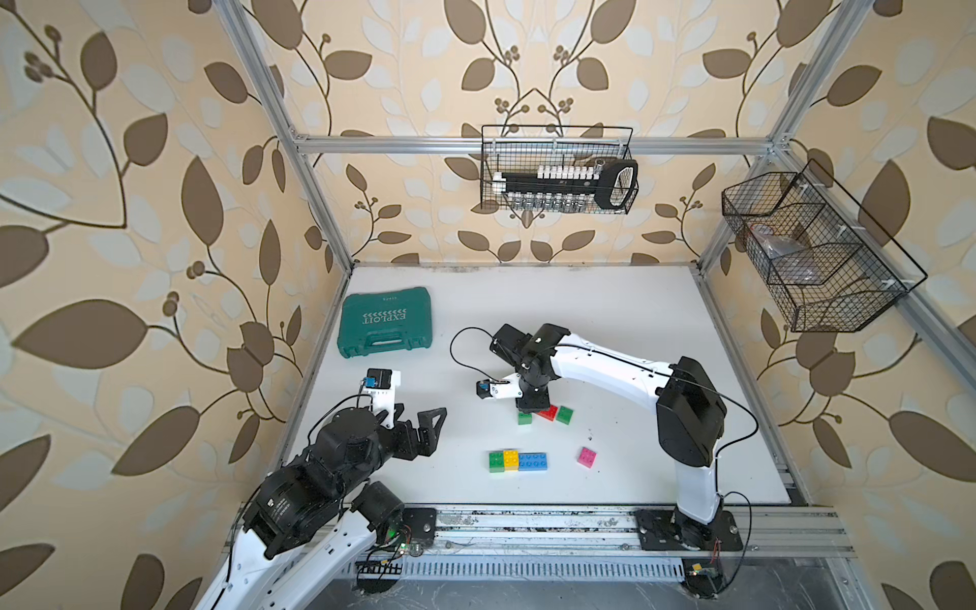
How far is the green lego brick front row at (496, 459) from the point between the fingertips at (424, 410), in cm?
23.2
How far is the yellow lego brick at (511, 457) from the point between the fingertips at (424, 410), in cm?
24.9
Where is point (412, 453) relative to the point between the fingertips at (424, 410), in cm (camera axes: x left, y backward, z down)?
-0.4, 10.6, 3.5
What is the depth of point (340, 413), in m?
0.49
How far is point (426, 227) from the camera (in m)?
1.15
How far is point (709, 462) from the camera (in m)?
0.52
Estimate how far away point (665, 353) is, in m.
1.03
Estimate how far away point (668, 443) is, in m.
0.52
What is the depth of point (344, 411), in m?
0.49
